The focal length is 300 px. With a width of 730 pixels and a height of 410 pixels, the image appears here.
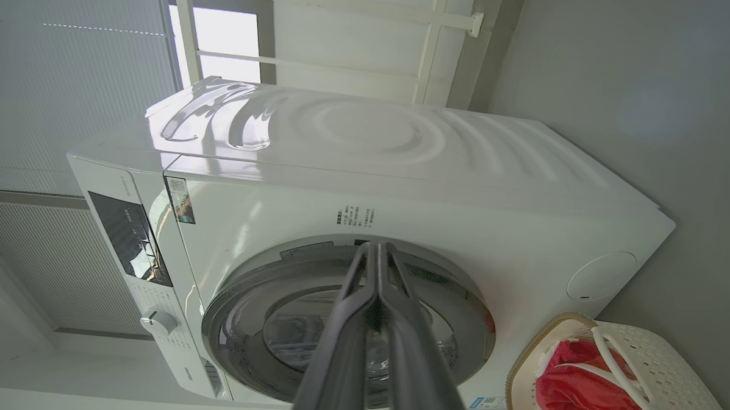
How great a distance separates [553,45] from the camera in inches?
32.74

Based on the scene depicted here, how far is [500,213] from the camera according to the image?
0.390m

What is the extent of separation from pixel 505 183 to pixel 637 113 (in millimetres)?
333

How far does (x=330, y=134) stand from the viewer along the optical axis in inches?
21.31

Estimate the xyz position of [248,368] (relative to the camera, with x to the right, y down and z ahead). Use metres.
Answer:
(-0.201, 0.282, 0.491)

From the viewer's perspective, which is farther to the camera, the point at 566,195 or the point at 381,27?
the point at 381,27

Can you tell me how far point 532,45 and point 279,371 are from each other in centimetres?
111.9

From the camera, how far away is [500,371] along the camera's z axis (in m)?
0.566

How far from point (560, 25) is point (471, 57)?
1.290 ft

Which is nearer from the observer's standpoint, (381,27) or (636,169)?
(636,169)

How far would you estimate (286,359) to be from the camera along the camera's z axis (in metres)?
0.533

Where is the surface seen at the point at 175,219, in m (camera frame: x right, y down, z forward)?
(-0.257, 0.020, 0.402)

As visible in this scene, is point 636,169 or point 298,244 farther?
point 636,169

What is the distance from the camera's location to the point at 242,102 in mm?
621

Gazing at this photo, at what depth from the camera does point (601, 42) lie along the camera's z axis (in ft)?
2.143

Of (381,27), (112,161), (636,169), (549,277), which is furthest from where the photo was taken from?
(381,27)

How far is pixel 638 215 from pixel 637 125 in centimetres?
23.6

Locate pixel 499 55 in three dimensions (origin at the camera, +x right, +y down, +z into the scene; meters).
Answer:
(0.471, -0.528, 1.076)

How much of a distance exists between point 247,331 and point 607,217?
1.817 feet

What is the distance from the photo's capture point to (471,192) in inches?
16.65

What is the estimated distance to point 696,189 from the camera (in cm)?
42.4

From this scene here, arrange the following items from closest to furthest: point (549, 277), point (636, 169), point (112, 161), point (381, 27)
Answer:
point (112, 161)
point (549, 277)
point (636, 169)
point (381, 27)

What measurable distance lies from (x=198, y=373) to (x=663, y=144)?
0.989m
